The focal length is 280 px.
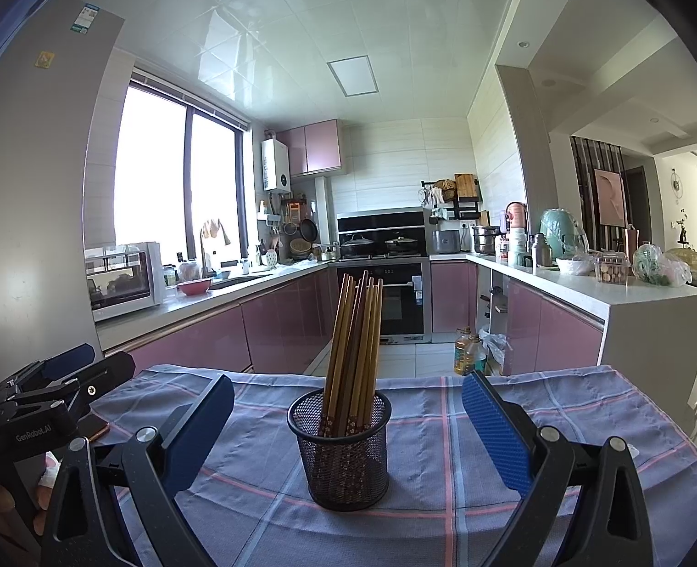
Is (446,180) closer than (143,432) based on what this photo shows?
No

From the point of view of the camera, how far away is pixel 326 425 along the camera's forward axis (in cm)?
23.7

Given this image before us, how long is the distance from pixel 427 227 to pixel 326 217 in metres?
1.081

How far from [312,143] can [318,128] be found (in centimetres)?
18.6

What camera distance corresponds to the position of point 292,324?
1817 mm

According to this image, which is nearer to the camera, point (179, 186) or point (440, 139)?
point (179, 186)

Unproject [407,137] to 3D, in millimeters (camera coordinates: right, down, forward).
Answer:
(653, -1617, 2781)

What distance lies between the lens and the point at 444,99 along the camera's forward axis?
7.164ft

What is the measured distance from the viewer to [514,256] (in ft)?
4.455

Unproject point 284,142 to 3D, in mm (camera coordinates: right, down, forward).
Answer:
(-693, -1561, 2780)

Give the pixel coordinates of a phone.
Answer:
(92, 428)

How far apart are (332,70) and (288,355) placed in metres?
2.090

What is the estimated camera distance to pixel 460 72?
1.670 meters

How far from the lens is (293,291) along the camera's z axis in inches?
73.93

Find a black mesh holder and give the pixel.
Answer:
[342,453]

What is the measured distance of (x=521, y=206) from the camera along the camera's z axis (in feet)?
5.003

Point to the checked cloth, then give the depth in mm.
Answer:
(437,508), 189 mm

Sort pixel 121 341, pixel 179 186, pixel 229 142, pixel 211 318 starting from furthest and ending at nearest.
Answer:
pixel 229 142
pixel 179 186
pixel 211 318
pixel 121 341

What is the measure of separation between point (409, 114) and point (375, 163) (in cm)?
68.7

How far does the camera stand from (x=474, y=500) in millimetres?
188
